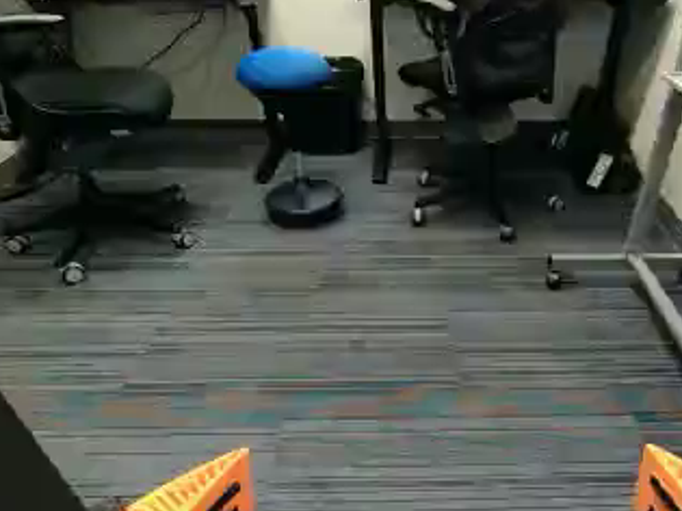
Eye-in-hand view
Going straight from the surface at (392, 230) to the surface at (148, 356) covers 1.02 metres.
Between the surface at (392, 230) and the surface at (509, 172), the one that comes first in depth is the surface at (392, 230).
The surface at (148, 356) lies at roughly 1.58 metres from the camera.
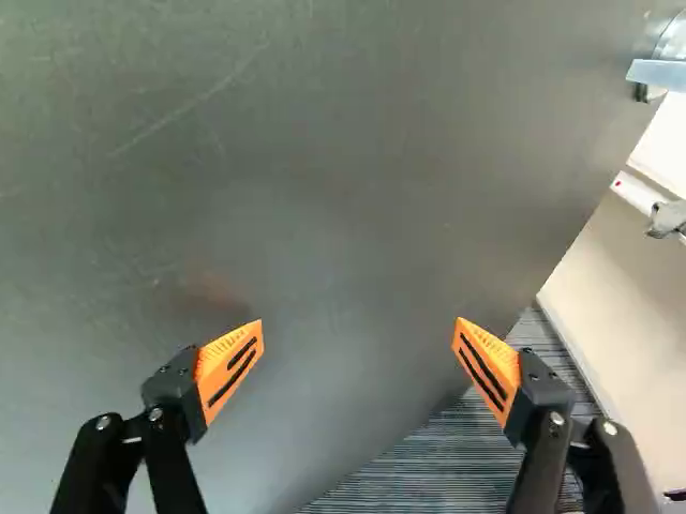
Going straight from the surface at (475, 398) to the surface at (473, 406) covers 0.03 metres.
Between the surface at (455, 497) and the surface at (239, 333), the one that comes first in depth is the surface at (239, 333).
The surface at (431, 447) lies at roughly 0.84 metres from the camera.
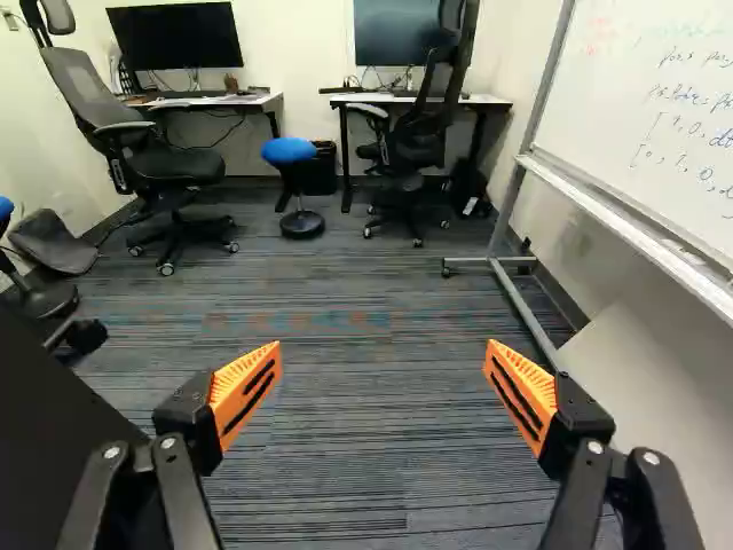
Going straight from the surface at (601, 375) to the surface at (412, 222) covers 1.39 metres.
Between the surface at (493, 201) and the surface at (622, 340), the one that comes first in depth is the surface at (622, 340).
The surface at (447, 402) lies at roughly 1.04 metres from the camera.
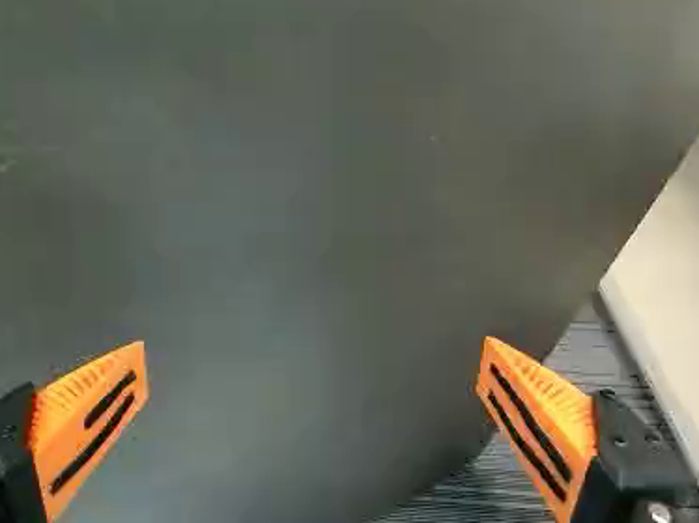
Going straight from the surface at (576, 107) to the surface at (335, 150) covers 0.20 metres.
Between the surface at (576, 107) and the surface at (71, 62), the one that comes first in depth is the surface at (71, 62).
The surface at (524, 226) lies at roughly 0.42 metres from the camera.
